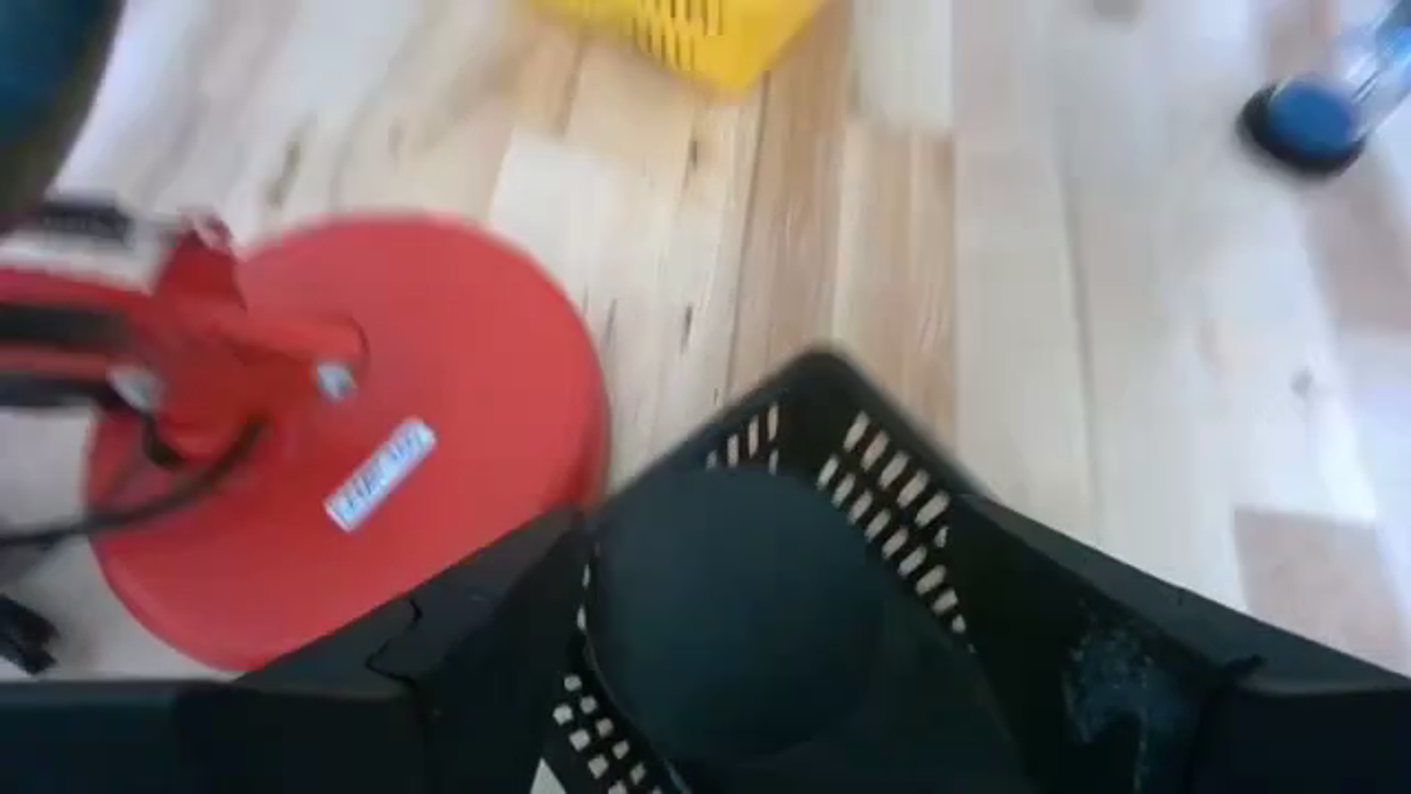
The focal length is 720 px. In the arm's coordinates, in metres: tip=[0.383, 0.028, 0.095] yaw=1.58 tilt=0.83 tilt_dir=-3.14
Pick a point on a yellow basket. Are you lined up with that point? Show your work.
Yellow basket: at (717, 40)
Going straight down, the gripper lands at: (773, 538)
Offset right in the image ~ -0.006 m
Offset up in the image ~ 0.213 m
Image right, in the arm's axes = (cos(yaw), sin(yaw)) = (cos(1.58), sin(1.58)) = (-0.009, 1.000)
Image up, in the arm's axes = (-sin(yaw), cos(yaw)) = (-1.000, -0.009)
Move = offset right * image right + offset up * image up = -0.006 * (-0.009, 1.000) + 0.213 * (-1.000, -0.009) = (-0.213, -0.008) m
Goal = tip + move = (0.383, 0.028) + (-0.213, -0.008) = (0.170, 0.020) m
Distance to move = sqrt((-0.213)**2 + (-0.008)**2) = 0.213 m
Lined up (within 0.02 m)? 0.213 >= 0.02, so no
